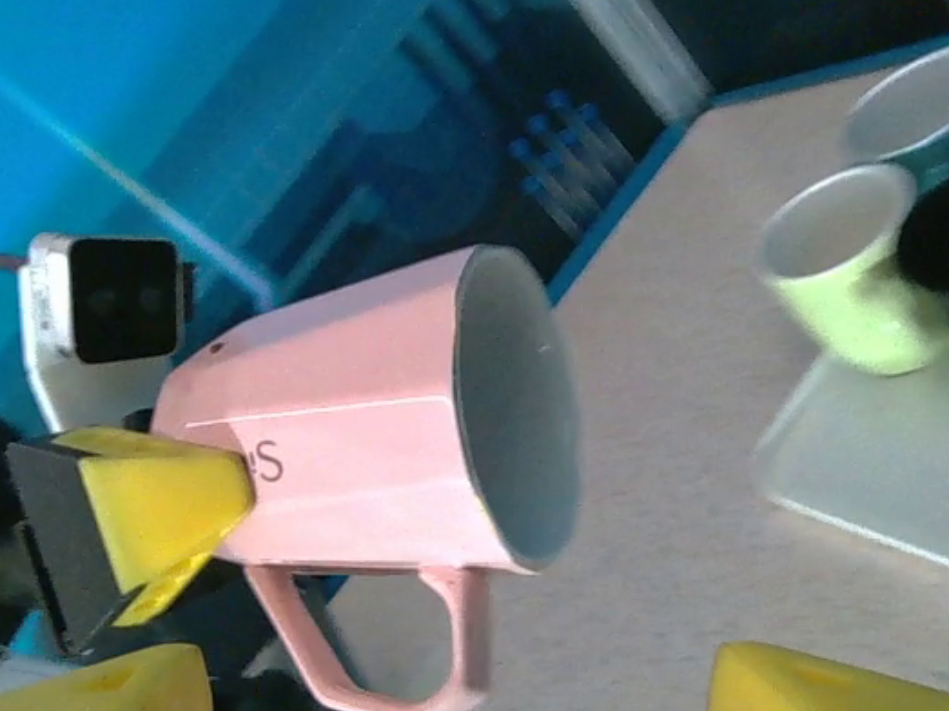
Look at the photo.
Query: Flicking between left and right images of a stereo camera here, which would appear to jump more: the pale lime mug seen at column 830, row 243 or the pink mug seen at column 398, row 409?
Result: The pink mug.
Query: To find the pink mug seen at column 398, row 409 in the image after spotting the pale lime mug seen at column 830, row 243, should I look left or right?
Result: Left.
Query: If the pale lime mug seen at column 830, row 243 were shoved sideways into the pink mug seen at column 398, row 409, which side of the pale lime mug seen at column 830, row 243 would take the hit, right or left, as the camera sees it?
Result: Left.
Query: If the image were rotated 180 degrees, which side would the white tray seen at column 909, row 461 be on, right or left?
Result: Left.
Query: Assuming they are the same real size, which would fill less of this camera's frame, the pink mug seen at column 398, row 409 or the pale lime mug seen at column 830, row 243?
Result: The pale lime mug.
